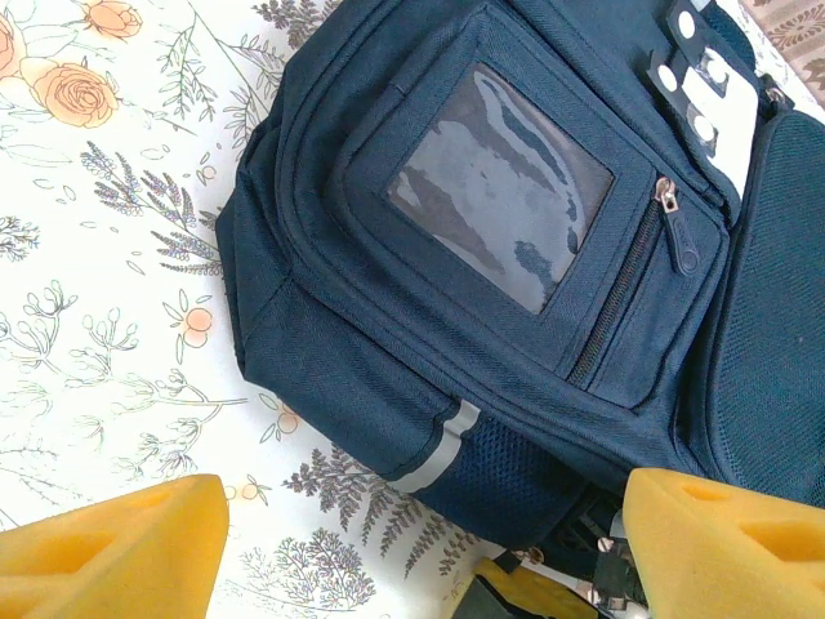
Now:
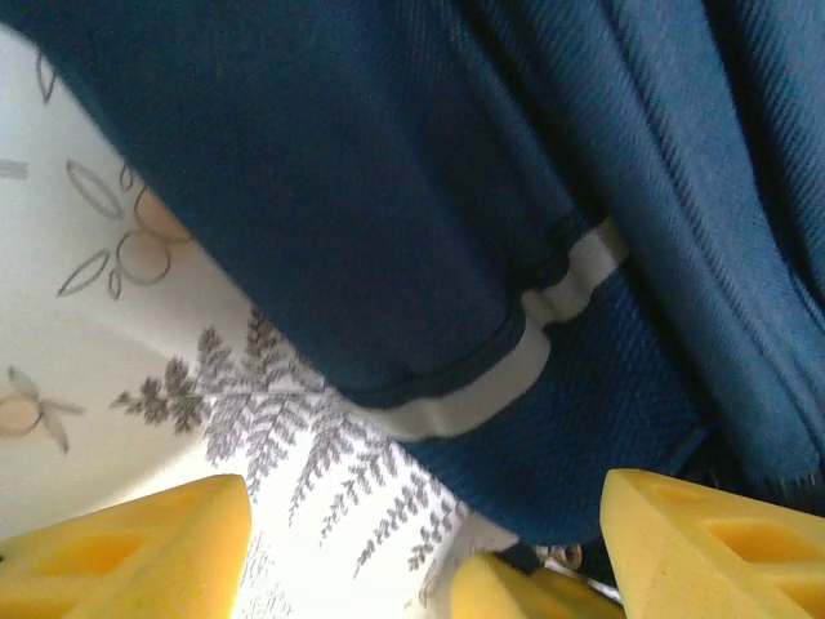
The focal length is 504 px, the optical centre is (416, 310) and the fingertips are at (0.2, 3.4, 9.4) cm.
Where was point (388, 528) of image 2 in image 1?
[422, 547]
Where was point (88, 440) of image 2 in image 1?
[274, 500]
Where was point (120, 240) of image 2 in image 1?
[278, 417]
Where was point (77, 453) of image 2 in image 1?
[271, 506]
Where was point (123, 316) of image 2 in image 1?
[282, 448]
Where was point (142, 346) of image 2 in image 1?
[290, 459]
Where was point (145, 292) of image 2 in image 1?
[289, 436]
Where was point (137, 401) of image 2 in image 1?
[290, 483]
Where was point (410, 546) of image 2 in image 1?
[439, 559]
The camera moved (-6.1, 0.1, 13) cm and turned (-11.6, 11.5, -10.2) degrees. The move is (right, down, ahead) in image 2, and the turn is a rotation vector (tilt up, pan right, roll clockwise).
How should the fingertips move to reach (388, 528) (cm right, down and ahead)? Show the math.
Same point in image 1: (422, 547)
Lens distortion: small
Corrected for the turn = (422, 547) rotated by (11.6, -11.5, 10.2) degrees = (291, 425)
Shift in y = 425 - 528 = -103 px
Pixels from centre = 425 - 310 = 115 px
Depth = (focal length × move down - pixels from centre × move ahead) / shift = (504 × 0.1 - 115 × 13) / (-103) = (50.4 - 1495) / (-103) = -1444.6 / (-103) = 14.0 cm
Right of the camera = (x - centre x) × depth / focal length = (388 - 416) × 14.0 / 504 = -0.8 cm
Down from the camera = (y - centre y) × depth / focal length = (528 - 310) × 14.0 / 504 = 6.1 cm
From the fingertips = (right, down, depth) - fingertips = (-0.8, 6.1, 14.0) - (0.2, 3.4, 9.4) = (-1.0, 2.7, 4.6) cm
Between the fingers? no
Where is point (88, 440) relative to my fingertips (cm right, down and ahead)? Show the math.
Same point in image 1: (274, 500)
Lens distortion: small
Corrected for the turn = (274, 500) rotated by (11.6, -11.5, 10.2) degrees = (143, 364)
Shift in y = 364 - 440 = -76 px
Pixels from centre = 364 - 310 = 54 px
Depth = (focal length × move down - pixels from centre × move ahead) / shift = (504 × 0.1 - 54 × 13) / (-76) = (50.4 - 702) / (-76) = -651.6 / (-76) = 8.6 cm
Right of the camera = (x - centre x) × depth / focal length = (88 - 416) × 8.6 / 504 = -5.6 cm
Down from the camera = (y - centre y) × depth / focal length = (440 - 310) × 8.6 / 504 = 2.2 cm
From the fingertips = (right, down, depth) - fingertips = (-5.6, 2.2, 8.6) - (0.2, 3.4, 9.4) = (-5.8, -1.2, -0.8) cm
Between the fingers? no
